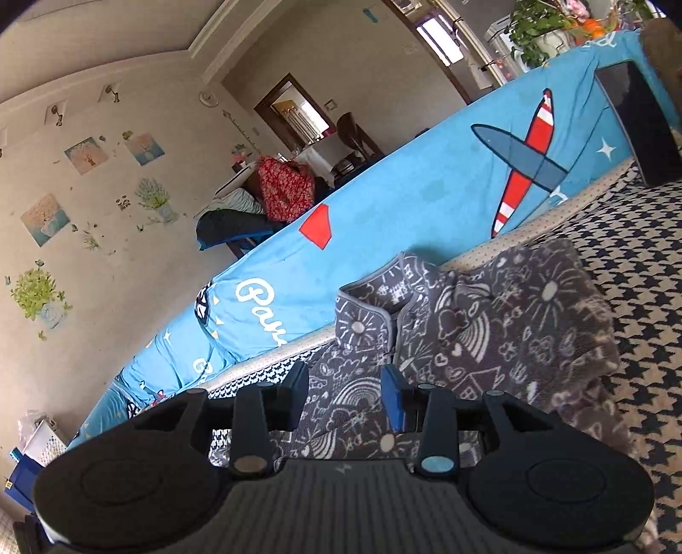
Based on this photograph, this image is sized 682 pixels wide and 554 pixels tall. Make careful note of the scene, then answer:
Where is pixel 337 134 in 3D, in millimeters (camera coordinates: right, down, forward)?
(-44, -1321, 2365)

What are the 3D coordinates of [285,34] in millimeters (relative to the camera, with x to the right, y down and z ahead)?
(-773, -3525, 3157)

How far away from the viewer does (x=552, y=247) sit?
0.741ft

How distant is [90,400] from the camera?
1356 mm

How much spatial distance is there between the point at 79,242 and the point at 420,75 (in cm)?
398.5

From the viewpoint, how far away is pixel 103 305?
161.2 centimetres

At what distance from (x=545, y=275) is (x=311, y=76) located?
177.36 inches

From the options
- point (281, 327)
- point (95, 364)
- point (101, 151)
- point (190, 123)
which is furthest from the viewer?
point (190, 123)

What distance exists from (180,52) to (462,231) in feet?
11.44

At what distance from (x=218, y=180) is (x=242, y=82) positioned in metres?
2.23

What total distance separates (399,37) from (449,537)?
14.582 feet

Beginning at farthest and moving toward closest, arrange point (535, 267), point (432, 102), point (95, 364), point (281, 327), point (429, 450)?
point (432, 102), point (95, 364), point (281, 327), point (535, 267), point (429, 450)

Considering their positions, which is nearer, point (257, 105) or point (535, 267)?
point (535, 267)

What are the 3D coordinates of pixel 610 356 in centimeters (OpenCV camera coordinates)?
(14.3, 3.2, 12.3)

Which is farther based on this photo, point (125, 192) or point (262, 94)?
point (262, 94)

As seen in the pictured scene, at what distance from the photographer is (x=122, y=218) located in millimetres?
1861

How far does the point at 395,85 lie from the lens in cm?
333.4

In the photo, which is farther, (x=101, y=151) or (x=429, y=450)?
(x=101, y=151)

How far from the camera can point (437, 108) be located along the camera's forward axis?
3359 mm

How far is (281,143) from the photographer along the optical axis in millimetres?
4031

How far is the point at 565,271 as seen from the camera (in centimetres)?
19.3

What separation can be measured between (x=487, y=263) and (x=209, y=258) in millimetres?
2370

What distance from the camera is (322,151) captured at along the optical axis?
2.19 m
